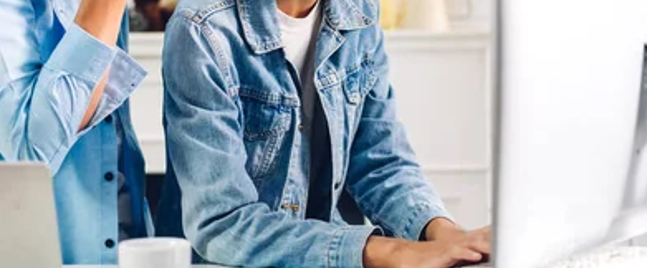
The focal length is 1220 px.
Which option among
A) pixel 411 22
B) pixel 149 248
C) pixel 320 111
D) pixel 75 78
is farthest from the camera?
pixel 411 22

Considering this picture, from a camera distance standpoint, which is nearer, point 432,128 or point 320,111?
point 320,111

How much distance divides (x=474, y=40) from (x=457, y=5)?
26 centimetres

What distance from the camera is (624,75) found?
1.32 meters

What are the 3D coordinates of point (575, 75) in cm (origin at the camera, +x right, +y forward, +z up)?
(25, 124, 6)

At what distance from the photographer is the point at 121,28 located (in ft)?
6.39

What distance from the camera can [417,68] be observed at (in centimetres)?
369

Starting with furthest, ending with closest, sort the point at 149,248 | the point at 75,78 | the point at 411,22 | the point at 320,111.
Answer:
the point at 411,22
the point at 320,111
the point at 75,78
the point at 149,248

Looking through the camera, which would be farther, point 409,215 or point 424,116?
point 424,116

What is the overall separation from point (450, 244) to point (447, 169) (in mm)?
2152

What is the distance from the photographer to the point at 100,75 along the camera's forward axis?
1619 millimetres

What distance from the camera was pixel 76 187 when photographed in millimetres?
1815

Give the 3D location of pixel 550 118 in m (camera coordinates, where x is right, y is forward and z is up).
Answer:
(0.22, 1.21, 0.02)

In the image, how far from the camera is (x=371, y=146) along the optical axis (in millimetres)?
1967

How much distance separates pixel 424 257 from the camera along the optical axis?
156cm

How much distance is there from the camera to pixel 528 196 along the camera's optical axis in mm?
1204

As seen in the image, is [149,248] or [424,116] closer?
[149,248]

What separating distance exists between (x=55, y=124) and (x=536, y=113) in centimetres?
67

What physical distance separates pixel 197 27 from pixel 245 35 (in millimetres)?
94

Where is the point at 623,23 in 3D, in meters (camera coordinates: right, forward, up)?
(0.32, 1.30, 0.12)

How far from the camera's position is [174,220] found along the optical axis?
1895 millimetres

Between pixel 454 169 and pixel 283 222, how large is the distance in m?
2.14

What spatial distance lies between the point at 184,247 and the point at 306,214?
626 mm
